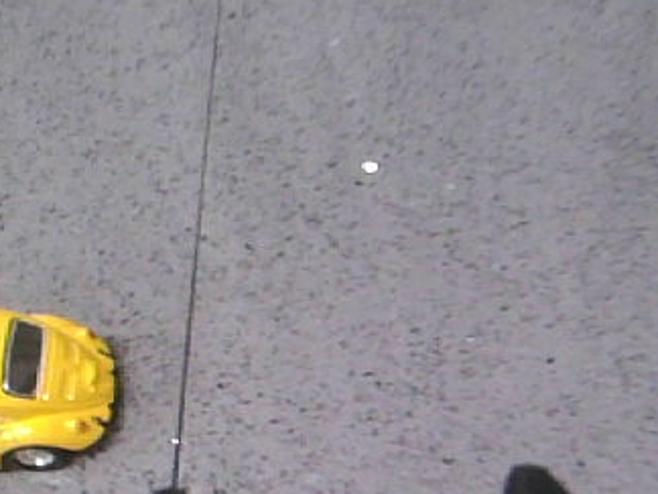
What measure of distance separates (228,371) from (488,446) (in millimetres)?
89

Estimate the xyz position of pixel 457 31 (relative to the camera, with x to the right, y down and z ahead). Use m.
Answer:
(0.055, -0.092, 0.430)

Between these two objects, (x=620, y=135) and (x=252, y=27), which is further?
(x=252, y=27)

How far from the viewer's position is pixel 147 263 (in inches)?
14.27

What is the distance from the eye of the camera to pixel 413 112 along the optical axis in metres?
0.40

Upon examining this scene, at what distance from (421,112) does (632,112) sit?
3.24 inches

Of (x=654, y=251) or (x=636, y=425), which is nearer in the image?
(x=636, y=425)

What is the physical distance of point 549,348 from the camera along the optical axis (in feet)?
1.08

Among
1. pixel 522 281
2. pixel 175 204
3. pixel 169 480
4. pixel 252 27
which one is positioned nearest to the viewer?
pixel 169 480

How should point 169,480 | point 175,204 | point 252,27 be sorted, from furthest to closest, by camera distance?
point 252,27 > point 175,204 > point 169,480

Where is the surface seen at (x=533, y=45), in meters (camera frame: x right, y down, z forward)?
(0.085, -0.084, 0.421)

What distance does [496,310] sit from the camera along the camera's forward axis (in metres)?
0.34

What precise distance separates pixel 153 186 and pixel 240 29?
9.3 centimetres

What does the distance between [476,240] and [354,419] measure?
84 mm

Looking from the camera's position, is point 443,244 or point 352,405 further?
point 443,244

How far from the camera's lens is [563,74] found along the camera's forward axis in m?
0.41

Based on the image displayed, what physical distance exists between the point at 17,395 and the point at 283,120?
161 mm

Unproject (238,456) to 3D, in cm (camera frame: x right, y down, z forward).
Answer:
(-2.8, 6.6, 31.3)

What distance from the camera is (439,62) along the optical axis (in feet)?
1.37

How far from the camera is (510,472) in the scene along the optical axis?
30.3cm

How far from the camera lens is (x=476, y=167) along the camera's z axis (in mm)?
381

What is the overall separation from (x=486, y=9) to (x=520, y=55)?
3.3 cm

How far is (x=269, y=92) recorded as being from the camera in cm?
41.4
